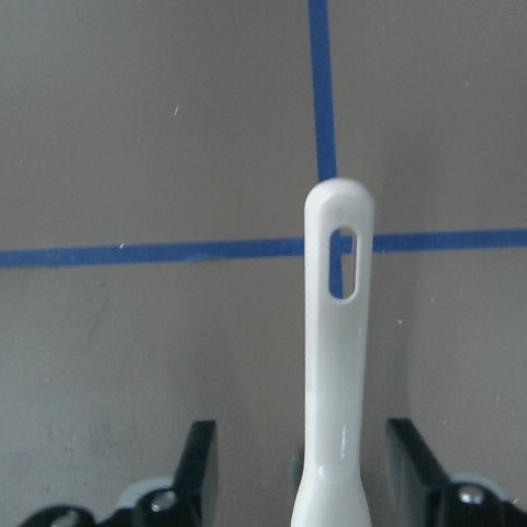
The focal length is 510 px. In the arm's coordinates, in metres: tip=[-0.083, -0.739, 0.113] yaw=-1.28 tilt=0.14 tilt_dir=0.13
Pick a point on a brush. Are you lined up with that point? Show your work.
Brush: pixel (338, 350)
Spot straight below the gripper: (284, 382)
Gap right in the picture ≈ 0.020 m
Gap up in the picture ≈ 0.023 m
Picture right, in the arm's axes = (cos(yaw), sin(yaw)) = (cos(-1.28), sin(-1.28)) = (0.287, -0.958)
Picture up, in the arm's axes = (-sin(yaw), cos(yaw)) = (0.958, 0.287)
Move = gap right * picture right + gap up * picture up = 0.020 * (0.287, -0.958) + 0.023 * (0.958, 0.287) = (0.028, -0.013) m
Target = tip + move = (-0.083, -0.739) + (0.028, -0.013) = (-0.055, -0.752) m
Length of the move = sqrt(0.028^2 + (-0.013)^2) = 0.031 m
Lined up (within 0.02 m)? 0.031 >= 0.02, so no
